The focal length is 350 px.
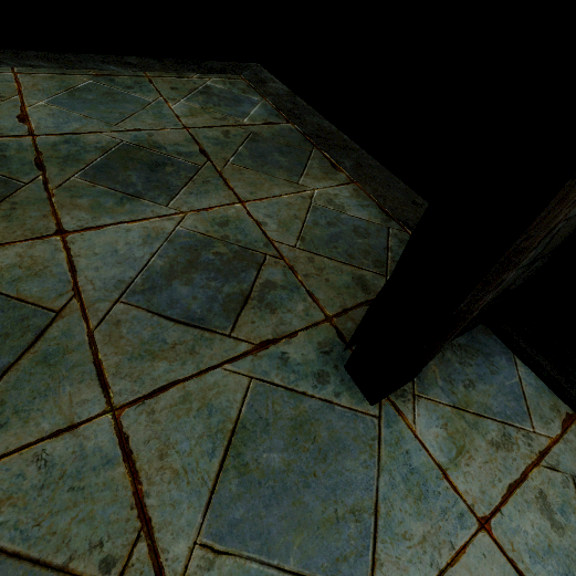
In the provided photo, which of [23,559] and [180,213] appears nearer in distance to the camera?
[23,559]

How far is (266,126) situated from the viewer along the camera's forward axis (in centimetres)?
372

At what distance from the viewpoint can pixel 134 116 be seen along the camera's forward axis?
329cm

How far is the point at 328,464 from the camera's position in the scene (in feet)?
5.41

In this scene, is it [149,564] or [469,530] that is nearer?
[149,564]

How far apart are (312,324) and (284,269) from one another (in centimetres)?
46

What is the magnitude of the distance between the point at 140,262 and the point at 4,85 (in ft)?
8.35

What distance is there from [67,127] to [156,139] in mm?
685

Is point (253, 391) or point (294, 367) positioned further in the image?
point (294, 367)

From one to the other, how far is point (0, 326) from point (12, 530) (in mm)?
891

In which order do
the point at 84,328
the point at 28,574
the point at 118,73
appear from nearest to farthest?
the point at 28,574 → the point at 84,328 → the point at 118,73

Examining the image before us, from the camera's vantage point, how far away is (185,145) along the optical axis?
314 centimetres

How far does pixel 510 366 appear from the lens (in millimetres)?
2222

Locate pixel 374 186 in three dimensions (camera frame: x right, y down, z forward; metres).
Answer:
(0.82, -0.97, 3.25)

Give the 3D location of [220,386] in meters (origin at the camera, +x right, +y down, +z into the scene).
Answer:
(-0.32, 0.47, 1.79)

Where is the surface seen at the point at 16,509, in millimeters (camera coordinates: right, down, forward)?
(-956, 775, 1363)

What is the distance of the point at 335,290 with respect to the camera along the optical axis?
235cm

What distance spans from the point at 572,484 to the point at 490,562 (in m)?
0.68

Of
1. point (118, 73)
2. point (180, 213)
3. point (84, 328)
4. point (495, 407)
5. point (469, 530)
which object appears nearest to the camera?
point (469, 530)

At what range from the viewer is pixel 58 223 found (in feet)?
7.40

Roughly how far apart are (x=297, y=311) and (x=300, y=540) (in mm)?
1110

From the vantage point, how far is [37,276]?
1.98 meters

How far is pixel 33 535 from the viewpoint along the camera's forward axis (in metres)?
1.33
